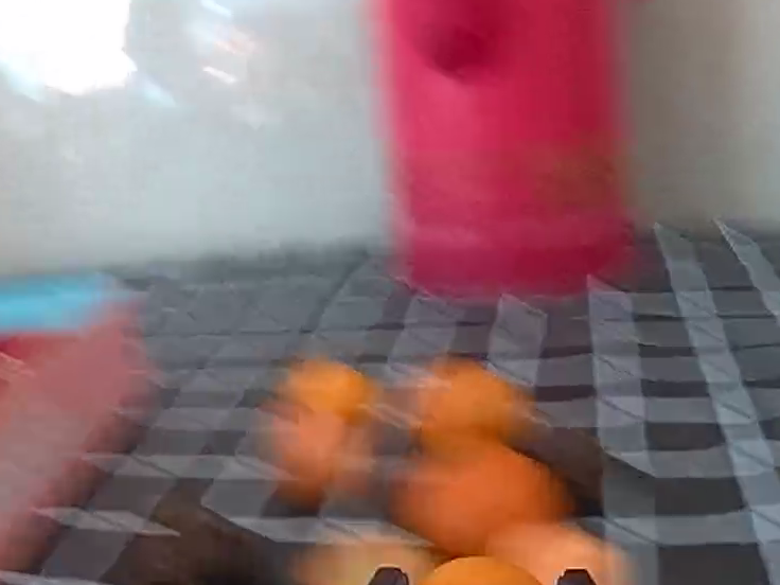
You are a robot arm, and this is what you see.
[request] From this vantage point, how far off is the orange located at (458, 501)? Report lengths in inches.
[reply] 8.3 inches.
[request] What is the longest measurement of the orange located at (458, 501)? Report lengths in inches.
[reply] 1.7 inches.
